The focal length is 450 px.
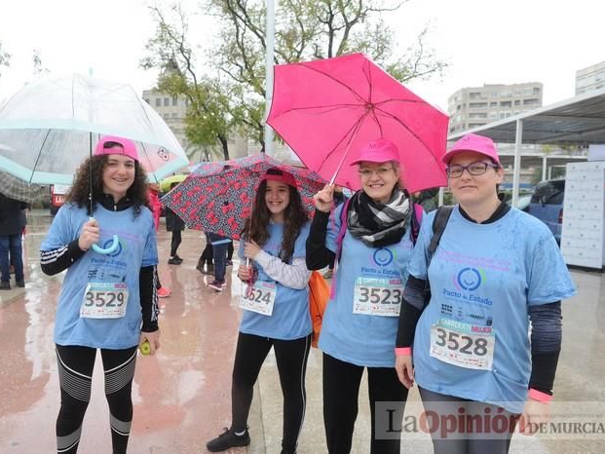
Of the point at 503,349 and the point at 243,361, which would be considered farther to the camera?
the point at 243,361

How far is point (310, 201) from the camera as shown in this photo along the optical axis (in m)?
2.76

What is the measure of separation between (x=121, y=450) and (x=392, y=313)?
165 cm

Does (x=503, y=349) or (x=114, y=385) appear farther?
(x=114, y=385)

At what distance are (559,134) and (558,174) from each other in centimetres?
3193

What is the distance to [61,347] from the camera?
2.17 metres

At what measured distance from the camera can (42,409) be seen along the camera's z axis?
3243 millimetres

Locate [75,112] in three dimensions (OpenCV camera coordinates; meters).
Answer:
(-1.02, -0.51, 1.99)

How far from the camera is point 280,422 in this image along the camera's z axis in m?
3.14

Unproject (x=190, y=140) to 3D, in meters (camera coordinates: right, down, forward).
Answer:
(-5.76, -4.43, 23.10)

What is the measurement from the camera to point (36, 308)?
5919 mm

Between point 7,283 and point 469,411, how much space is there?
730 cm

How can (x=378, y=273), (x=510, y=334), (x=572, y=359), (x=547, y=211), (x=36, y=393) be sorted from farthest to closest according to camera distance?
1. (x=547, y=211)
2. (x=572, y=359)
3. (x=36, y=393)
4. (x=378, y=273)
5. (x=510, y=334)

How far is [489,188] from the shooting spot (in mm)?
1826

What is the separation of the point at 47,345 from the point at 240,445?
282 centimetres

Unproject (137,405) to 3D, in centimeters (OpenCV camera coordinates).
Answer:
(-124, 135, 337)

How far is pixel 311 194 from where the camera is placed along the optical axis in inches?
108

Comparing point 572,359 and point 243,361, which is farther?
point 572,359

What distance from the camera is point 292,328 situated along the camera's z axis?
8.38 ft

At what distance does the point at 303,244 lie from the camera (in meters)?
2.59

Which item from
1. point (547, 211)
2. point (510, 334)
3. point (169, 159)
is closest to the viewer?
point (510, 334)

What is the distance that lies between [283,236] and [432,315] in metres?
1.02

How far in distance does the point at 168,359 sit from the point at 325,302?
2336 millimetres
